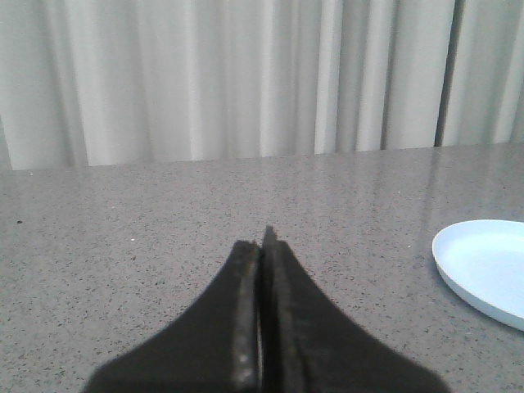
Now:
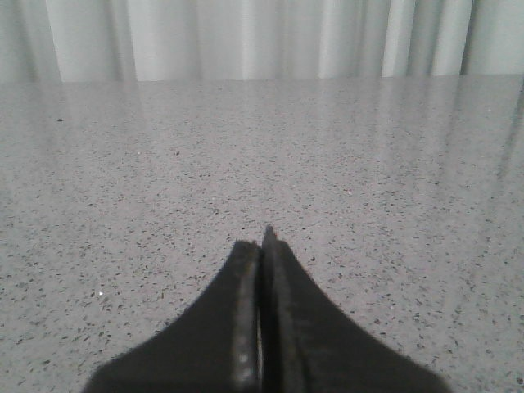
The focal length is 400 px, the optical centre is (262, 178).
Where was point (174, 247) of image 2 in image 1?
hidden
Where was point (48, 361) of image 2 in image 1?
out of view
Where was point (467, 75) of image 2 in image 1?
[387, 150]
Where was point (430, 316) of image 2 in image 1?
out of view
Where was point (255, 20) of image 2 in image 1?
[200, 111]
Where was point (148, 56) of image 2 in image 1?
[101, 143]
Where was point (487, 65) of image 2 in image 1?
[402, 142]
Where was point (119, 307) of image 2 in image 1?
out of view
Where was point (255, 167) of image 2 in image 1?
[204, 271]
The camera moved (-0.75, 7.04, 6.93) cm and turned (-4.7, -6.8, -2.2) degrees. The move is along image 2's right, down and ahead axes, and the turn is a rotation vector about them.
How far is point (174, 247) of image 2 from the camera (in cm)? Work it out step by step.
Same point in image 1: hidden, so can't triangulate
Depth ≈ 25.3 cm
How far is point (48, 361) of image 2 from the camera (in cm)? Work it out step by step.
Same point in image 1: out of view, so can't triangulate
Depth ≈ 17.9 cm
